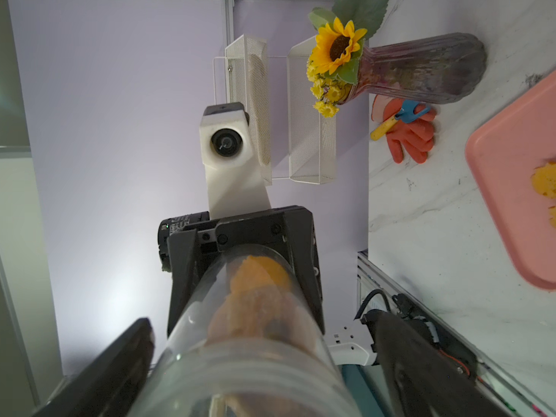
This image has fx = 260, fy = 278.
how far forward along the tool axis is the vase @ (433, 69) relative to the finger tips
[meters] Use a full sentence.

The along-axis distance from the fingertips to the vase @ (433, 69) works out to 0.363 m.

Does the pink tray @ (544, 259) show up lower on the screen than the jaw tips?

No.

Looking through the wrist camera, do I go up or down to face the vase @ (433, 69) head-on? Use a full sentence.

To be aimed dead at the vase @ (433, 69), I should move in my camera view up.

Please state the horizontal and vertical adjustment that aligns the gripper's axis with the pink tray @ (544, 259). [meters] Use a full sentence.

In the end effector's frame, pointing the fingers straight at the pink tray @ (544, 259) calls for a shift of 0.362 m right and 0.141 m down.

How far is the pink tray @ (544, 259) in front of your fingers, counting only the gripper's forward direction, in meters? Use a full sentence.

Moving straight along its axis, the tool tip reaches the level of the pink tray @ (544, 259) after 0.194 m.

